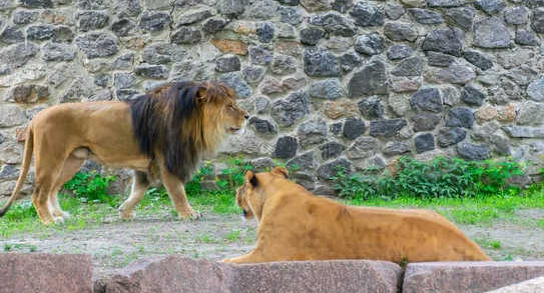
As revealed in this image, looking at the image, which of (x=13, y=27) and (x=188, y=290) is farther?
(x=13, y=27)

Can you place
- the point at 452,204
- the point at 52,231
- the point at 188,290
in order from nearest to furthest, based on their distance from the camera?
the point at 188,290 < the point at 52,231 < the point at 452,204

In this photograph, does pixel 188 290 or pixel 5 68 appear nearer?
pixel 188 290

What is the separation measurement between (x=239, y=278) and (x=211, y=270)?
0.21 meters

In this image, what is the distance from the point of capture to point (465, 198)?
18001 millimetres

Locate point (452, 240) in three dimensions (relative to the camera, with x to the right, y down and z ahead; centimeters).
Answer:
(95, 50, 852)

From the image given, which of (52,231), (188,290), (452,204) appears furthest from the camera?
(452,204)

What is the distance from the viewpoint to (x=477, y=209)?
617 inches

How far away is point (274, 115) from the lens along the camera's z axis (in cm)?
1905

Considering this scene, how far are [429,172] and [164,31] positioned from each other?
3540 mm

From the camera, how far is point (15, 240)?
12705mm

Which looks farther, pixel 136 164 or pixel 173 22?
pixel 173 22

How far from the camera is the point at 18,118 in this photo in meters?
18.9

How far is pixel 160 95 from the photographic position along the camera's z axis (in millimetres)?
15578

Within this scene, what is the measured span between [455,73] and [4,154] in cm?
546

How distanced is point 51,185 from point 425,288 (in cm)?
843

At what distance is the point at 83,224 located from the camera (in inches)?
580

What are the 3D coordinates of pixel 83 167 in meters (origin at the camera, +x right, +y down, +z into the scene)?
(-2.21, 0.25, 18.88)

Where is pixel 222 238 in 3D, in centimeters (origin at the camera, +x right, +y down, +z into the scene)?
(-39, 73, 1268)

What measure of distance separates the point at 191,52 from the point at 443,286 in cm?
1168

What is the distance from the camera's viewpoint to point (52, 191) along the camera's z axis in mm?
16001

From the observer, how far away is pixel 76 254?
7.21 meters

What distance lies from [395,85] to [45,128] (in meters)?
5.38
